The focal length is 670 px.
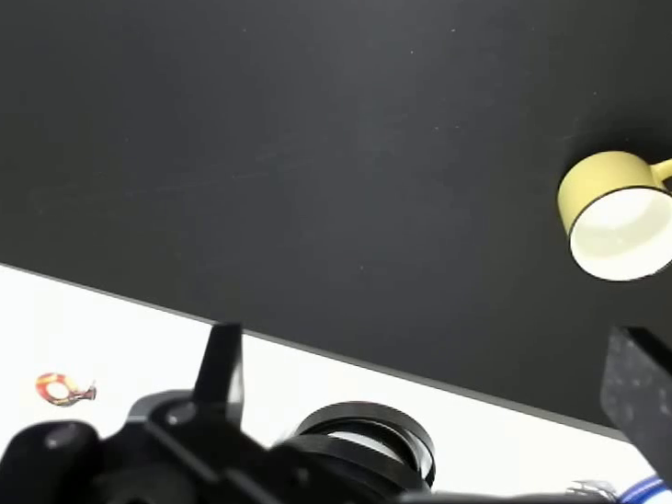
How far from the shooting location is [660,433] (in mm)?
138

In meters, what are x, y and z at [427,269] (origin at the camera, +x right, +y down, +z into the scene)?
(0.099, 0.020, 0.733)

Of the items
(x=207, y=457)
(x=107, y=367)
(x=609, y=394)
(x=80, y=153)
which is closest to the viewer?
(x=207, y=457)

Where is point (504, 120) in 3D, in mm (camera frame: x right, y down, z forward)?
(154, -121, 634)

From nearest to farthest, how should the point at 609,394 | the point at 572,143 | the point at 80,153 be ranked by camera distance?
the point at 609,394 → the point at 572,143 → the point at 80,153

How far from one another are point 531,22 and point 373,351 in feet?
1.320

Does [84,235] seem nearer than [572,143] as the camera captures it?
No

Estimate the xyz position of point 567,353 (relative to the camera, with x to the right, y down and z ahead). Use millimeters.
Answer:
(263, 116, 781)

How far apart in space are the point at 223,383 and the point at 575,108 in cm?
57.0

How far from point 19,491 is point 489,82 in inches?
23.01

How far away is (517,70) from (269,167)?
0.250 meters

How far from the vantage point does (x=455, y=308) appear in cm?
75.8

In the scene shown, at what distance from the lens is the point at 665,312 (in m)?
0.735

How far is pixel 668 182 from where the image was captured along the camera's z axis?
63.4cm

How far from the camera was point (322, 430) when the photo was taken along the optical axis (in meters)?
0.874

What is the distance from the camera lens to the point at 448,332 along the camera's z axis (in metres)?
0.780

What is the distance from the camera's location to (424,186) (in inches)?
26.69

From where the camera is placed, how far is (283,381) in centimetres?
86.6

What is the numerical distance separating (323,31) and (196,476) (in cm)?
55.4

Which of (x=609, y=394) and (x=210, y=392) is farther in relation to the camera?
(x=609, y=394)

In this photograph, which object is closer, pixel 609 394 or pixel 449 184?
pixel 609 394

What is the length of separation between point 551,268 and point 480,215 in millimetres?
99

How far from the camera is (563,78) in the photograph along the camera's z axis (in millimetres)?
608
